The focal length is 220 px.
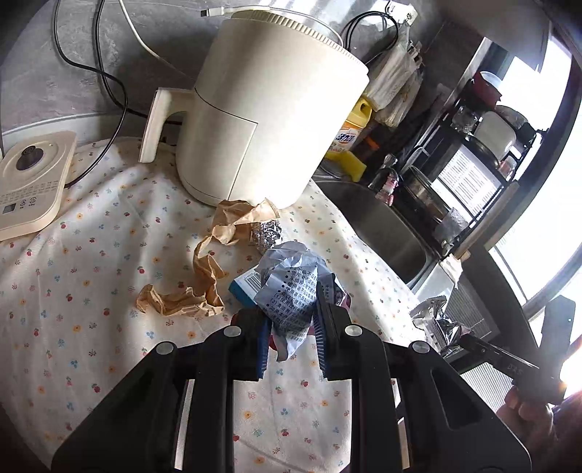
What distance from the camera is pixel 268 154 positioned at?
0.815 feet

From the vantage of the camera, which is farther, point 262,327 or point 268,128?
point 268,128

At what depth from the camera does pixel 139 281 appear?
0.17 meters

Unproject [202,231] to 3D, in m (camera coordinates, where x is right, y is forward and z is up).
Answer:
(-0.106, 0.254, 0.002)

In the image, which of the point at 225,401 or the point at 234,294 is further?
the point at 234,294

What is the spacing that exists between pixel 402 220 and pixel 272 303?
0.63m

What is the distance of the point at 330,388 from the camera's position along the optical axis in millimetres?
188

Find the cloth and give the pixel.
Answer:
(91, 291)

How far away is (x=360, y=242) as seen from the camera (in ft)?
1.28

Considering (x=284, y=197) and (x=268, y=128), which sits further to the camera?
(x=284, y=197)

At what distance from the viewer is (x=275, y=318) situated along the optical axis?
0.319 ft

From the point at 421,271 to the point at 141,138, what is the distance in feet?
2.07

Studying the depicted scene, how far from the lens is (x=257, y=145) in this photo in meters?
0.23

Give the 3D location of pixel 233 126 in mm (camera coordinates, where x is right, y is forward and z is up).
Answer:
(-61, 212, 113)

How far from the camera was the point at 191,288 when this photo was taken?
17.7 cm

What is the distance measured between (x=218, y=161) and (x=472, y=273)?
0.92 m

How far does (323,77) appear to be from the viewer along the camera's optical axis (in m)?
0.19

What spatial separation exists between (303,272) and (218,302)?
4.40 inches
